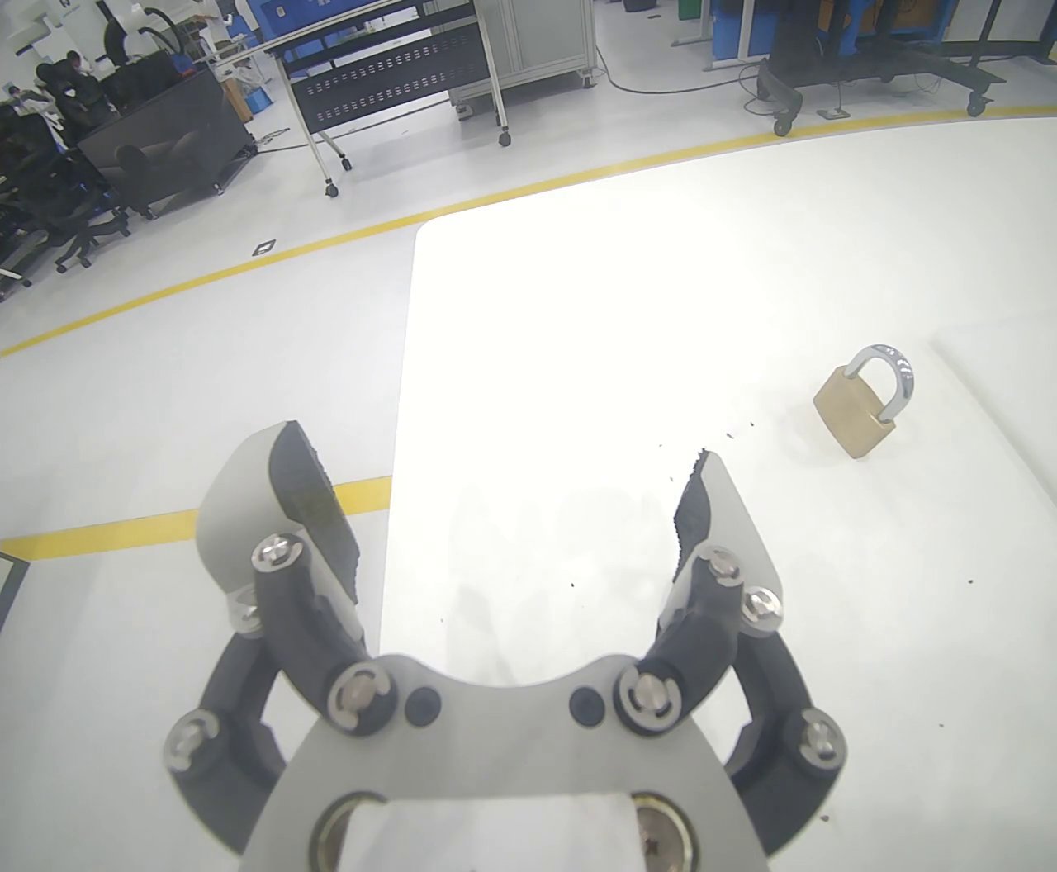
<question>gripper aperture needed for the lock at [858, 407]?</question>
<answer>0.055 metres</answer>
